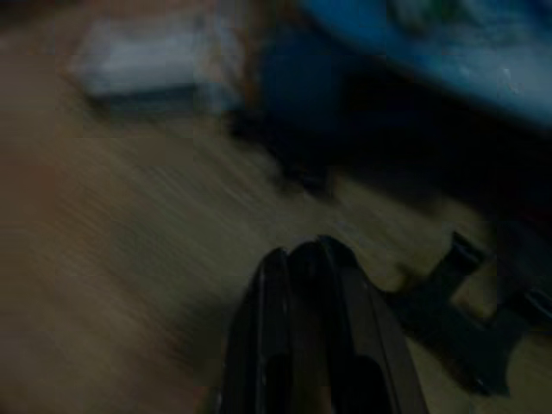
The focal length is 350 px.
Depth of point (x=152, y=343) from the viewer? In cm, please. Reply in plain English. The camera is separated from point (x=152, y=343) by 11.3 centimeters.
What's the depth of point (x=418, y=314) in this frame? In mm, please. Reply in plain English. In this image, the depth of point (x=418, y=314) is roughly 99 millimeters.
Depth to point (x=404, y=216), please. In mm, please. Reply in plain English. From where the picture was taken, point (x=404, y=216) is about 133 millimeters away.
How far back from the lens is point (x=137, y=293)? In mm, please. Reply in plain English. Point (x=137, y=293) appears at a camera distance of 123 millimeters.
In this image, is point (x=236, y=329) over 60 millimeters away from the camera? Yes
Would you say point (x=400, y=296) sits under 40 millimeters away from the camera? No
